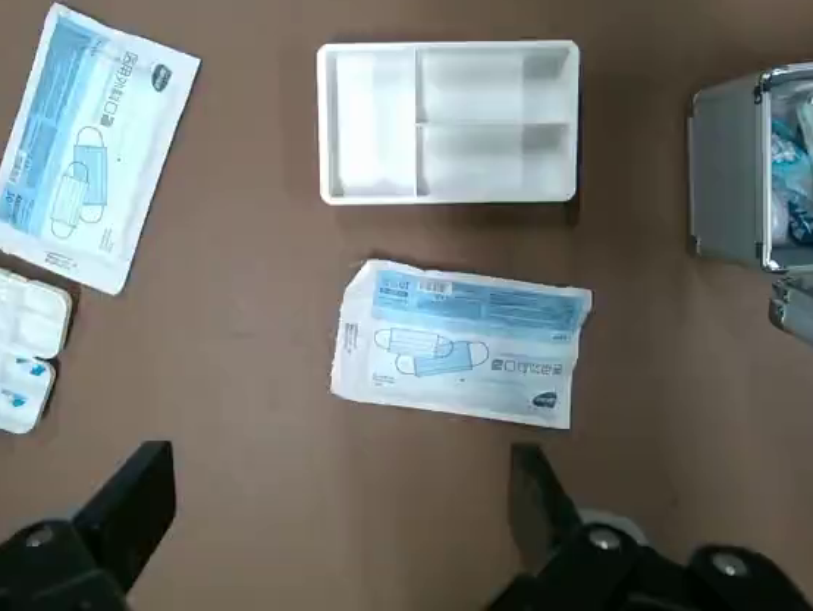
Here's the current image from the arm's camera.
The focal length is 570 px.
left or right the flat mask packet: right
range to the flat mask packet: 560 millimetres
